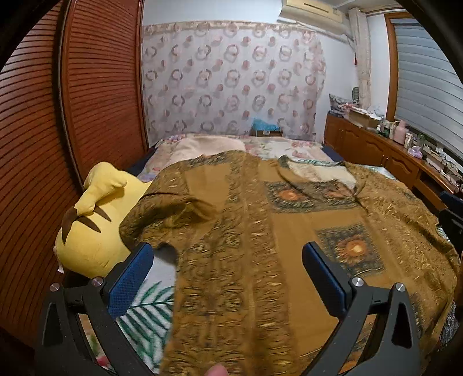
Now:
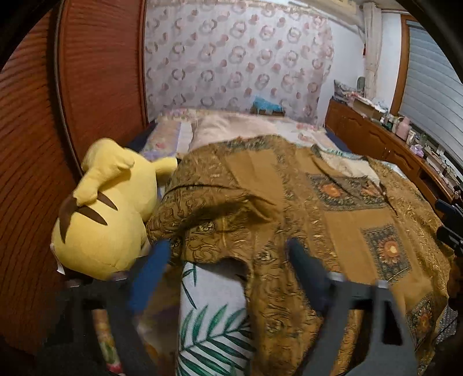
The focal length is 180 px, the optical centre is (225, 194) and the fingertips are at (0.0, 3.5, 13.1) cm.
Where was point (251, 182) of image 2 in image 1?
[199, 190]
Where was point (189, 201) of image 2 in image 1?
[147, 204]
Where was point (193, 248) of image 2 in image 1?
[145, 239]
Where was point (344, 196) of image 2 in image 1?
[302, 199]
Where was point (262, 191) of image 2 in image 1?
[205, 196]
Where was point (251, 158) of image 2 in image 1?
[206, 171]
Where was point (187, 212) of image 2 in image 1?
[144, 211]
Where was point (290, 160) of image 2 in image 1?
[248, 171]
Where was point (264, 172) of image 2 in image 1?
[214, 181]
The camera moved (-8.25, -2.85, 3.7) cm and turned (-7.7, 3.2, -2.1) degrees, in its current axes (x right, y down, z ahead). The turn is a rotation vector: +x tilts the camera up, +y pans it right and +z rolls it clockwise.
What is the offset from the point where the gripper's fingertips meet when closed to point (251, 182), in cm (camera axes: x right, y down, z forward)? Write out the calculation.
Same point in image 1: (199, 190)
Lens distortion: small
Corrected for the turn = (199, 190) rotated by (7.7, -3.2, 2.1) degrees = (189, 164)
Disparity in x = 189 - 251 = -62 px
Pixels from centre = 189 - 225 = -36 px
Depth = (focal length · move right - pixels from centre · move ahead) / disparity = (180 · (-8.25) - (-36) · 3.7) / (-62) = (-1485 - (-133.2)) / (-62) = -1351.8 / (-62) = 21.8 cm
Right of the camera = (x - centre x) · depth / focal length = (251 - 225) · 21.8 / 180 = 3.1 cm
Down from the camera = (y - centre y) · depth / focal length = (182 - 194) · 21.8 / 180 = -1.5 cm
From the fingertips = (right, down, depth) - fingertips = (3.1, -1.5, 21.8) - (0.0, 3.5, 13.1) = (3.1, -5.0, 8.7) cm
Between the fingers? no
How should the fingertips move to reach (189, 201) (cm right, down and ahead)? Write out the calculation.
Same point in image 1: (147, 204)
Lens distortion: too large to triangulate
Estimated depth ≈ 18.8 cm
Right of the camera = (x - centre x) · depth / focal length = (189 - 225) · 18.8 / 180 = -3.8 cm
Down from the camera = (y - centre y) · depth / focal length = (201 - 194) · 18.8 / 180 = 0.7 cm
From the fingertips = (right, down, depth) - fingertips = (-3.8, 0.7, 18.8) - (0.0, 3.5, 13.1) = (-3.8, -2.8, 5.7) cm
Between the fingers? no
